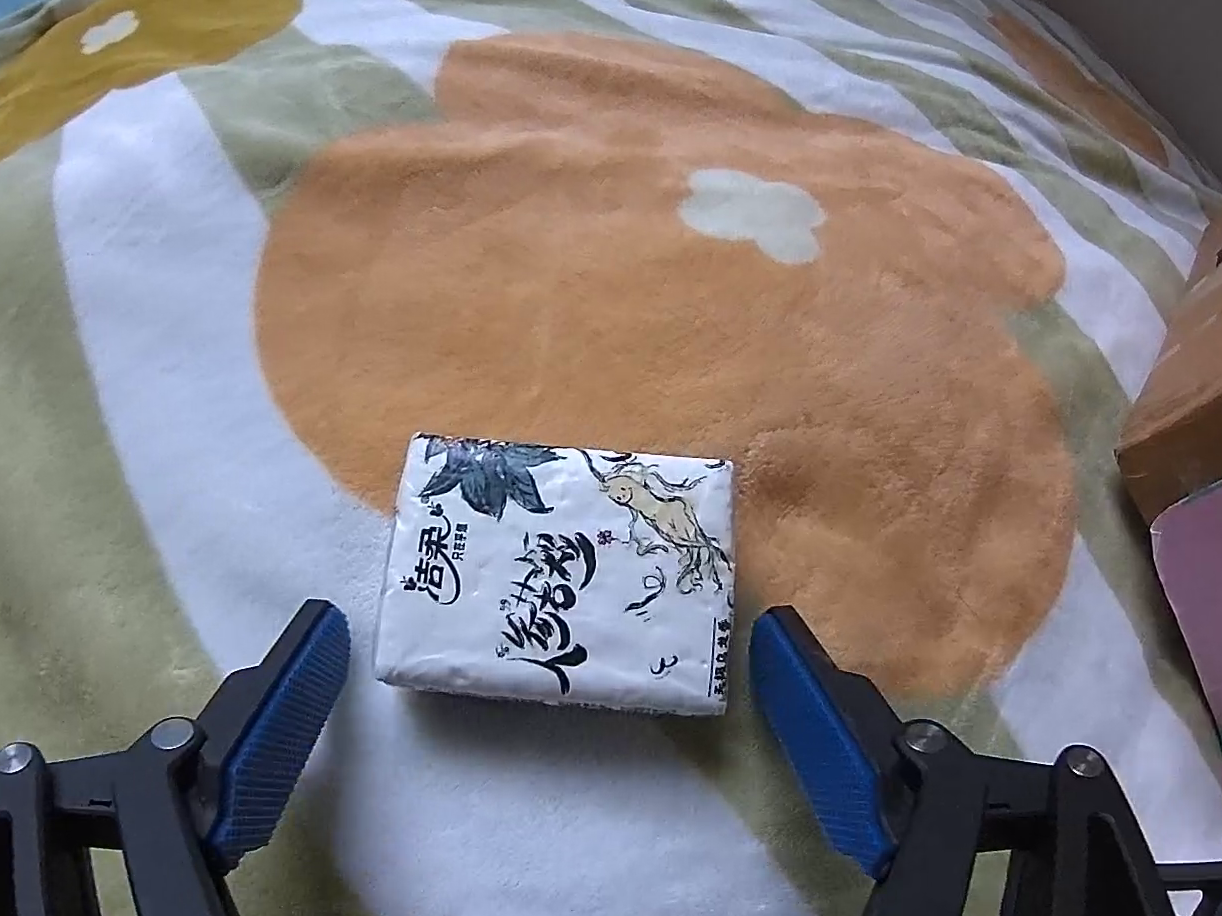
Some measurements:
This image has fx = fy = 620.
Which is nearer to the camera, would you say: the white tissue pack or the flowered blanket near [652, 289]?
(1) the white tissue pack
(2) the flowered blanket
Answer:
(1) the white tissue pack
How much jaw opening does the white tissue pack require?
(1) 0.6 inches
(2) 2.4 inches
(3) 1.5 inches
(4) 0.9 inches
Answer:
(2) 2.4 inches
